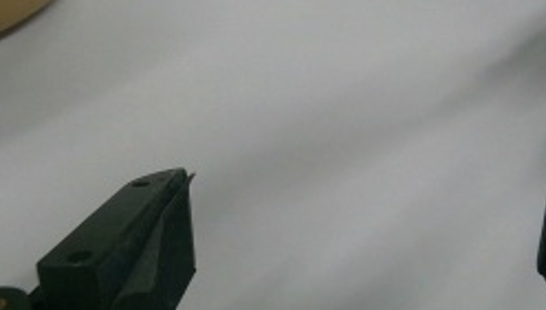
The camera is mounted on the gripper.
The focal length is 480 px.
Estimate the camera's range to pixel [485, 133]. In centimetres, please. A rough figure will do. 16 centimetres
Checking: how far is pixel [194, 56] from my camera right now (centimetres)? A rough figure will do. 16 centimetres
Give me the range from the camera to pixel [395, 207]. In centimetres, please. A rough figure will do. 15 centimetres
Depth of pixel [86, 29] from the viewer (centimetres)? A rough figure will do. 16 centimetres
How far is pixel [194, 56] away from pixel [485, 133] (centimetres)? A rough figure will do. 10 centimetres
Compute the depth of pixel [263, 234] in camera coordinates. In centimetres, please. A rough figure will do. 14 centimetres
